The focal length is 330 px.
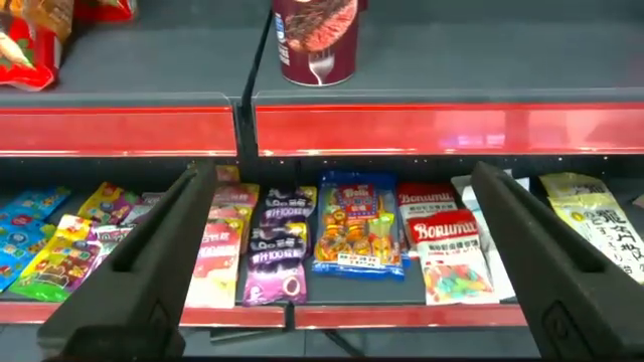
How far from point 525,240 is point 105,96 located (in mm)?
301

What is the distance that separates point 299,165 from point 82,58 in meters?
0.43

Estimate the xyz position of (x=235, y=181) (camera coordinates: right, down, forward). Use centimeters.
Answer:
(-18.3, -1.5, 72.5)

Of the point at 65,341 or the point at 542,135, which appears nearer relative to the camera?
the point at 65,341

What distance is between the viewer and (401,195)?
703 mm

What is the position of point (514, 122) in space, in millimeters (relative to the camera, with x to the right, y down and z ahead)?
(150, -51, 253)

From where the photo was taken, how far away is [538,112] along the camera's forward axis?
0.25 metres

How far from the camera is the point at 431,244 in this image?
59.3 centimetres

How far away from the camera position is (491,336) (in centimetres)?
89.2

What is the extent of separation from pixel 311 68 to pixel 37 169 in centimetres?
78.0

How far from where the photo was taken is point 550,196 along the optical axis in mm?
680

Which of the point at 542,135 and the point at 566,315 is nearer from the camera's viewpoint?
the point at 566,315

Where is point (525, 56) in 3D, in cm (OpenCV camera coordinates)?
(18.5, -11.8, 29.3)

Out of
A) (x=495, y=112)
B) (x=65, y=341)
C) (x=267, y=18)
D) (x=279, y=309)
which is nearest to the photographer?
(x=65, y=341)

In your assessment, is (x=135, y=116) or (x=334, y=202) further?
(x=334, y=202)

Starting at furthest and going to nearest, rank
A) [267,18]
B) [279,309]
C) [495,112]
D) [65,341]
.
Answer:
1. [279,309]
2. [267,18]
3. [495,112]
4. [65,341]

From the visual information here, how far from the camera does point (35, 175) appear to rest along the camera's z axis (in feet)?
2.44

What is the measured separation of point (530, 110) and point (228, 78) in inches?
9.47

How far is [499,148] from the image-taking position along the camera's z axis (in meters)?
0.26

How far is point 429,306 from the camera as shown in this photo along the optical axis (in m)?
0.56

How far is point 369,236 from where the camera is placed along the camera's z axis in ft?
1.99

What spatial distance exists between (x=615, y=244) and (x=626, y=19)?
0.44 meters

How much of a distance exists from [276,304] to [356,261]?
154mm
